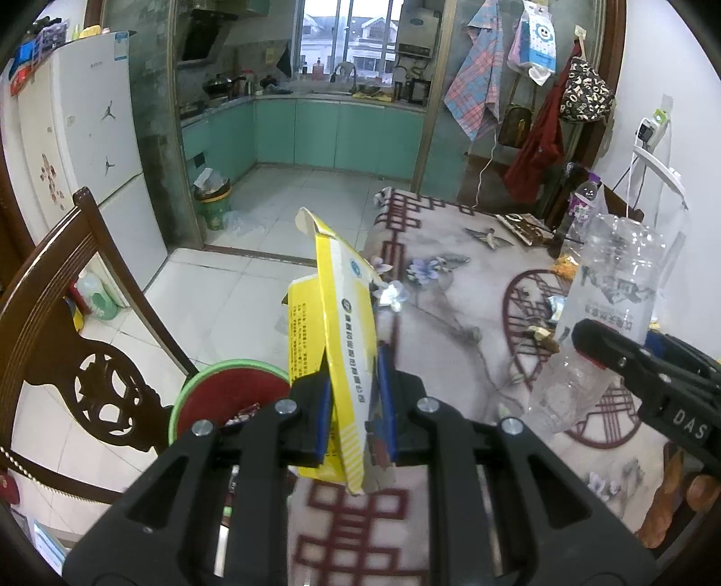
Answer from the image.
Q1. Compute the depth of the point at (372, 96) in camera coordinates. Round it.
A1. 2.1 m or so.

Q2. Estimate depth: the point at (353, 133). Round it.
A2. Its depth is about 2.2 m.

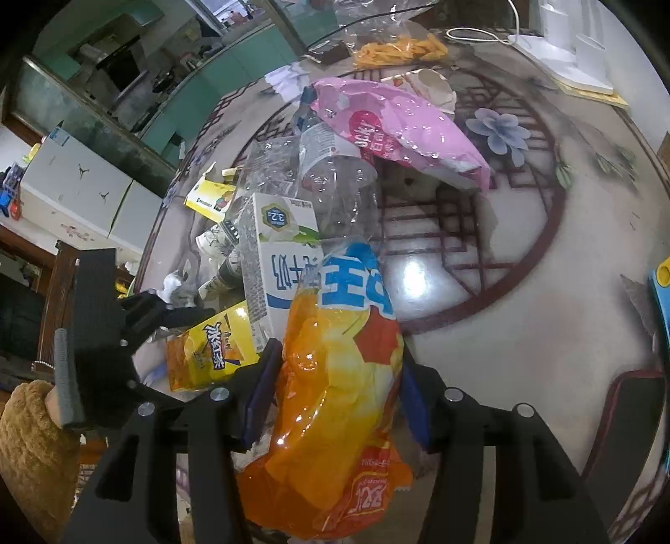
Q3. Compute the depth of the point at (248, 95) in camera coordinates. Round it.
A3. 0.5 m or so.

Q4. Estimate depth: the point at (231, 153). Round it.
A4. Its depth is about 0.4 m.

